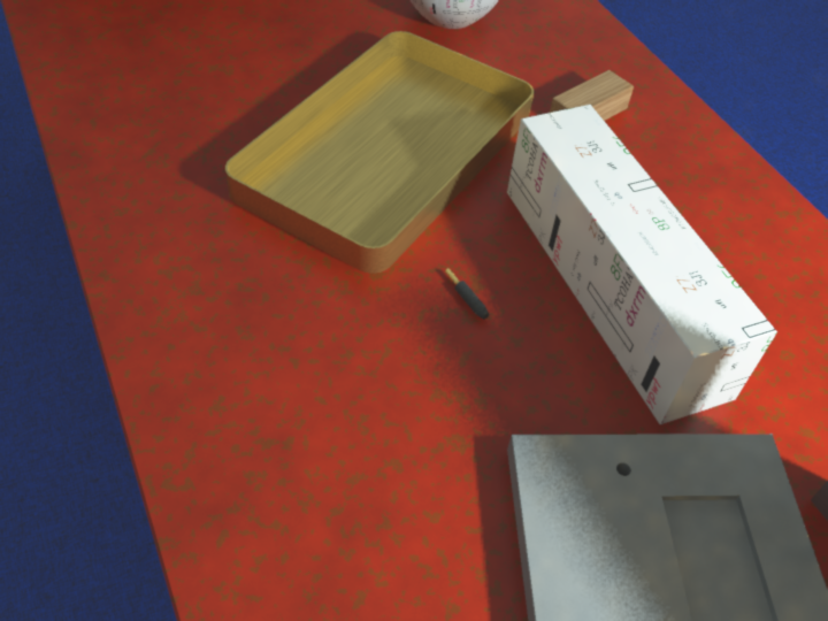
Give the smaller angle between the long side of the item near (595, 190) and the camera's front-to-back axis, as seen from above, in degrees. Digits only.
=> 25
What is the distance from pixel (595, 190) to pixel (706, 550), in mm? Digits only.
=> 257
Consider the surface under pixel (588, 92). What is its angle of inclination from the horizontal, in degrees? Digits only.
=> 0
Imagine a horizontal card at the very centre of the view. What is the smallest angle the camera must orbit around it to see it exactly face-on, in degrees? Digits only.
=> 40
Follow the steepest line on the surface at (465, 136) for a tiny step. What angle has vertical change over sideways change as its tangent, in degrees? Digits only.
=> 0
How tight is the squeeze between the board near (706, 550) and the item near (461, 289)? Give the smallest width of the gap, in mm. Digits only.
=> 109
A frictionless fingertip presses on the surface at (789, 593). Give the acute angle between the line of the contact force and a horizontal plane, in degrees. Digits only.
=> 90
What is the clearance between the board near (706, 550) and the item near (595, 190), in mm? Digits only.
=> 18
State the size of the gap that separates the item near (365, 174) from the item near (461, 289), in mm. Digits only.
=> 39
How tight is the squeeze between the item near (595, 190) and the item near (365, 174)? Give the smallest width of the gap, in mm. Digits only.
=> 33
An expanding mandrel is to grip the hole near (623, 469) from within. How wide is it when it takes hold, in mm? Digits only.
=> 9
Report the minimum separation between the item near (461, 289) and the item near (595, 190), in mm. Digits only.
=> 72
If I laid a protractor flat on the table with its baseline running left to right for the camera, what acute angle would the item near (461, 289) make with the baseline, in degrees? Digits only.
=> 58
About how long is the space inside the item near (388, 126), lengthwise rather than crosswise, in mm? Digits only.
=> 255
